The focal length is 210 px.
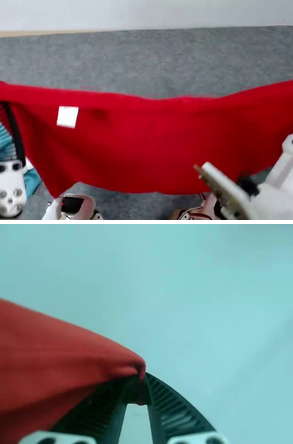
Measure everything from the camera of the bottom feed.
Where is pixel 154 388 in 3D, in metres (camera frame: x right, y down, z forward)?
(0.002, 0.028, 0.108)

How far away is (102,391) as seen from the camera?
0.103 m

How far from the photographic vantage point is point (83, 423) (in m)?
0.082

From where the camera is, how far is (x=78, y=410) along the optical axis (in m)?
0.089

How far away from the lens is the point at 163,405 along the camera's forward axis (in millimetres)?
95

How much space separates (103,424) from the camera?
0.083 meters

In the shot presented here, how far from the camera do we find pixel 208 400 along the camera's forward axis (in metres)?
0.293

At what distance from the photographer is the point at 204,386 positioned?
0.960 ft

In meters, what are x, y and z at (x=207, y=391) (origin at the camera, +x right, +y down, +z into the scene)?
(0.080, 0.081, 0.293)

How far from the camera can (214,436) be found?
75mm

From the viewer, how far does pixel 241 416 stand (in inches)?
11.92
